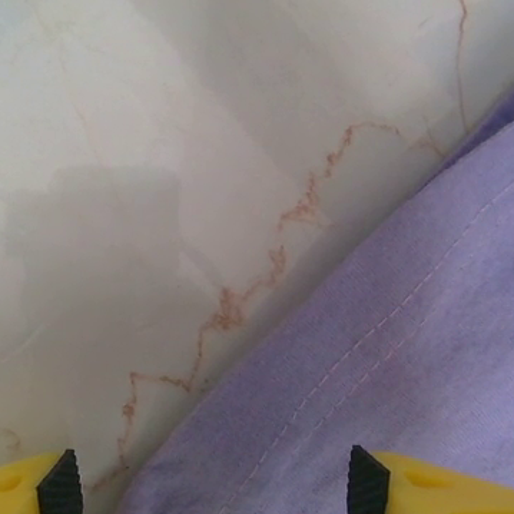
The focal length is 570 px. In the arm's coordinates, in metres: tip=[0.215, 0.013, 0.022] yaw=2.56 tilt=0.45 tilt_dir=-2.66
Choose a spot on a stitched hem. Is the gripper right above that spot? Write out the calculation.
Stitched hem: at (312, 358)
Where the gripper would land: (205, 466)
Gap right in the picture ≈ 0.020 m
Gap up in the picture ≈ 0.018 m
Picture right, in the arm's axes = (cos(yaw), sin(yaw)) = (cos(2.56), sin(2.56)) = (-0.836, 0.549)
Picture up, in the arm's axes = (-sin(yaw), cos(yaw)) = (-0.549, -0.836)
Move = gap right × picture right + gap up × picture up = 0.020 × (-0.836, 0.549) + 0.018 × (-0.549, -0.836) = (-0.027, -0.004) m
New position = tip + move = (0.215, 0.013) + (-0.027, -0.004) = (0.188, 0.009) m
Length of the move = √((-0.027)² + (-0.004)²) = 0.027 m
Lined up (within 0.02 m)? 0.027 ≥ 0.02, so no
